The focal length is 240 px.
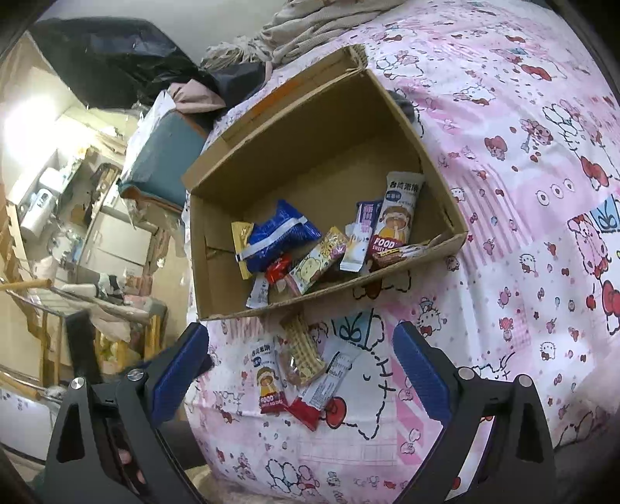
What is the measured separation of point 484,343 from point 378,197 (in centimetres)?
18.9

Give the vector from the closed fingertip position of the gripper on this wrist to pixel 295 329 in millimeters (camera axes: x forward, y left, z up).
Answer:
(141, 6, -47)

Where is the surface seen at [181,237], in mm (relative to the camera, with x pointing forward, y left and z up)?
(809, 441, 76)

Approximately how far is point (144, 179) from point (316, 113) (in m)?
0.536

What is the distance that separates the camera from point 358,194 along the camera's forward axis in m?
0.271

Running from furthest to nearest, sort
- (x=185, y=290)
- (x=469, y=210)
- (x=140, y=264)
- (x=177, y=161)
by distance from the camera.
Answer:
(x=140, y=264) > (x=185, y=290) > (x=177, y=161) > (x=469, y=210)

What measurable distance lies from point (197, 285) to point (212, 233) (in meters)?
0.081

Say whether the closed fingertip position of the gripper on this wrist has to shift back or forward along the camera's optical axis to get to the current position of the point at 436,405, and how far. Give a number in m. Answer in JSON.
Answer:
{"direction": "back", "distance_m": 0.069}

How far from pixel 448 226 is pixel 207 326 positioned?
382 millimetres

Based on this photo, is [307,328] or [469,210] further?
[307,328]

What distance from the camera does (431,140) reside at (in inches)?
9.30

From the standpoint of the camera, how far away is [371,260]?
22.9 cm

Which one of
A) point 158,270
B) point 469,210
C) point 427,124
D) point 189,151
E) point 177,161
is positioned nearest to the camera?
point 469,210

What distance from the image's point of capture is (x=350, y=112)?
0.734 feet

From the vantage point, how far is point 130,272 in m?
2.017

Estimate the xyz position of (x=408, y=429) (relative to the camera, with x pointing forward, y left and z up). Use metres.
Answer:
(0.159, -0.099, -0.157)

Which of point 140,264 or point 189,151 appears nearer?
point 189,151

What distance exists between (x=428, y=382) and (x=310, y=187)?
28.3 centimetres

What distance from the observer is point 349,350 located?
23.0 cm

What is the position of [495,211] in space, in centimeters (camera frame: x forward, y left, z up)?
(16.9, -18.7, 4.5)

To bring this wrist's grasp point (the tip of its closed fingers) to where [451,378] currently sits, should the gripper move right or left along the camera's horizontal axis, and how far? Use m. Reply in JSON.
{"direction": "right", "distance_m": 0.050}

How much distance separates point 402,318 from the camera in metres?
0.213

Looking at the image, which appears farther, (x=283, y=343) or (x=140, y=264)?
(x=140, y=264)

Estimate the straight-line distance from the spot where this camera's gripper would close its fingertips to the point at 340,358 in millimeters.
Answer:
126

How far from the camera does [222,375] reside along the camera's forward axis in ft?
1.091

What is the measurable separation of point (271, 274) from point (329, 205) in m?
0.114

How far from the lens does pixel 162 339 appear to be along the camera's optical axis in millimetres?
1477
